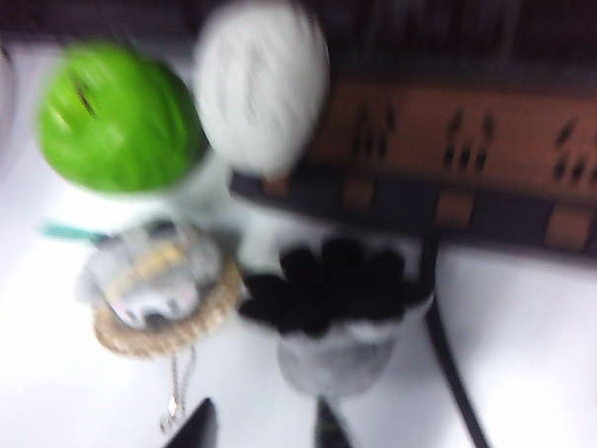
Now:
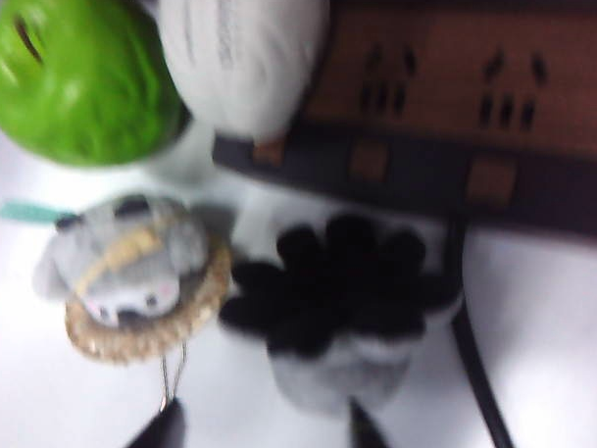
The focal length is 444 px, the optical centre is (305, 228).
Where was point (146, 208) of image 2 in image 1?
[173, 230]
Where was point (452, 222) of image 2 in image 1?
[424, 244]
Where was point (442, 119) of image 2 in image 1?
[415, 163]
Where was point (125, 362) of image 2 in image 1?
[149, 357]
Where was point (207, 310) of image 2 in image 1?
[218, 313]
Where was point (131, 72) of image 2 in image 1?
[165, 119]
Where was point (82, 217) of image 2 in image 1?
[119, 236]
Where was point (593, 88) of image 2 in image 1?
[528, 144]
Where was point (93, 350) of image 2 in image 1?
[119, 348]
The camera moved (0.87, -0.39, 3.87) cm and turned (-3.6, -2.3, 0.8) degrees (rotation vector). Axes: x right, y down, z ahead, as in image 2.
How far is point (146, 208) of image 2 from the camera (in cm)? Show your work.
Match in image 1: (173, 230)
Lens distortion: small
With the camera's turn undone = (173, 230) rotated by (3.6, 2.3, -0.8) degrees = (192, 204)
Disparity in x = 192 − 146 = 46 px
Pixels from centre = 192 − 305 = -113 px
Depth = (focal length × move right − pixels from centre × move ahead) / disparity = (444 × 0.87 − (-113) × 3.87) / 46 = (386.28 − (-437.31)) / 46 = 823.59 / 46 = 17.9 cm
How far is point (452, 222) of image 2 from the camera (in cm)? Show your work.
Match in image 1: (424, 244)
Lens distortion: small
With the camera's turn undone = (424, 244) rotated by (3.6, 2.3, -0.8) degrees = (443, 214)
Disparity in x = 443 − 452 = -9 px, too small to triangulate
Depth by eye ≈ 17.6 cm
